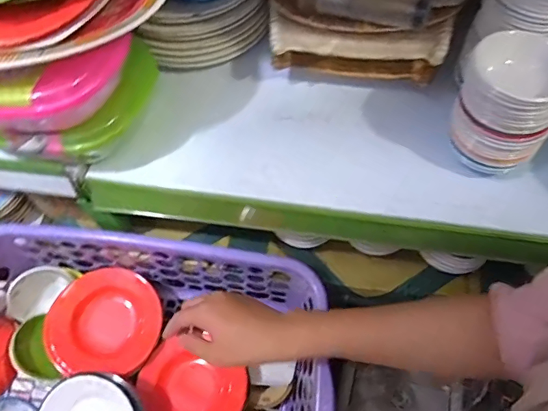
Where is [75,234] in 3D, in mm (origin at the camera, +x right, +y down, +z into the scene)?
(-243, 35, 566)

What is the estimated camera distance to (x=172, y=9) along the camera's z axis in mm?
496

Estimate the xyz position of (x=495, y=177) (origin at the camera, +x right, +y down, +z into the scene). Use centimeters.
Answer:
(22.9, -2.9, 47.6)

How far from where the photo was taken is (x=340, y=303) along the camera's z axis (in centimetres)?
60.9

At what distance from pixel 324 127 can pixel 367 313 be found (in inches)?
8.34

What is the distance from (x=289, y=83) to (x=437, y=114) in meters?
0.18

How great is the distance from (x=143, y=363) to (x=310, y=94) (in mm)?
405

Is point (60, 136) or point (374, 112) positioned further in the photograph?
point (374, 112)

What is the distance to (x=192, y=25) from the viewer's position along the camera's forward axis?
1.687ft

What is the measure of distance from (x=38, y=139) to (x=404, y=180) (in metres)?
0.38

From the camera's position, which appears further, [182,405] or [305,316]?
[182,405]

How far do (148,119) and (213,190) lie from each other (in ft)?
0.49

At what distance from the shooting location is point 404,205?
18.80 inches

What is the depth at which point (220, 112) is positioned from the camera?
549mm

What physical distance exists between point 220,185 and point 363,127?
0.576 ft

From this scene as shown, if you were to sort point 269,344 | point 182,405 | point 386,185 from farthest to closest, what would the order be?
point 182,405
point 386,185
point 269,344

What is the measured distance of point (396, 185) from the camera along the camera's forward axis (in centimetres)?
49.1

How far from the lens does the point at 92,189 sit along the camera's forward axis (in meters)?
0.52

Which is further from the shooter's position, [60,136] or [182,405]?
[182,405]

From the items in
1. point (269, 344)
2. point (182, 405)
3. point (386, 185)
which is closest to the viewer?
point (269, 344)

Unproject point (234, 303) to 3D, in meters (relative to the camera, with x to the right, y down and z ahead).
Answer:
(-0.039, 0.097, 0.455)

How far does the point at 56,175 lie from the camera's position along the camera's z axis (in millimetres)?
507

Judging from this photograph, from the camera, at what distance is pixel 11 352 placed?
586 millimetres
